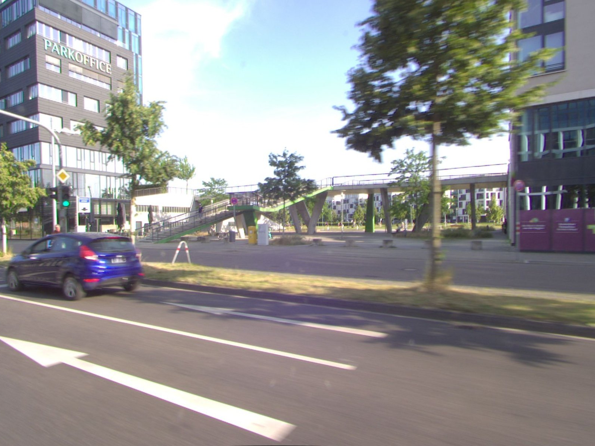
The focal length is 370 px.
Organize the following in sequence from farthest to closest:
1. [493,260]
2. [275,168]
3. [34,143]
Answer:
[34,143] > [275,168] > [493,260]

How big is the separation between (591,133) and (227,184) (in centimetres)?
4190

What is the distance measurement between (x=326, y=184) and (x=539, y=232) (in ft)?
103

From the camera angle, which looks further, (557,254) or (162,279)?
(557,254)

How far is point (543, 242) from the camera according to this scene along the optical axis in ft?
59.6

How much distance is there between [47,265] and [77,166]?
44.3m

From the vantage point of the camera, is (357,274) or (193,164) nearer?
(357,274)

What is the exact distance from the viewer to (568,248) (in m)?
17.7

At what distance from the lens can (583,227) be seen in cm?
1746

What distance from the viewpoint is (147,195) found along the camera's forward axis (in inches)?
2231

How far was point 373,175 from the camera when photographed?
46780 millimetres

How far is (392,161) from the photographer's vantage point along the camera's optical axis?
128 feet

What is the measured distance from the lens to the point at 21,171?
17455 mm

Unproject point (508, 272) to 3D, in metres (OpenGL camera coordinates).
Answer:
(7.21, -1.65, -12.99)

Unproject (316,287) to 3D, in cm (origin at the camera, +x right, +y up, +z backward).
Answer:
(44, -147, -863)

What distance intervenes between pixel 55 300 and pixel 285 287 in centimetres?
503

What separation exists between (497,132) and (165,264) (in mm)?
12502

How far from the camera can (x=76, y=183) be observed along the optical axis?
149 feet

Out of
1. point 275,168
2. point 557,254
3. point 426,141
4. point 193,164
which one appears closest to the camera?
point 426,141

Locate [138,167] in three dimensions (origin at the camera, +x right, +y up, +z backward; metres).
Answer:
(-5.25, 1.75, -11.78)

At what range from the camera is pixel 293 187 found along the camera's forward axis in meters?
26.6

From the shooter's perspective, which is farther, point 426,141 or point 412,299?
point 426,141

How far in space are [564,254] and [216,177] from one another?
42.2 m
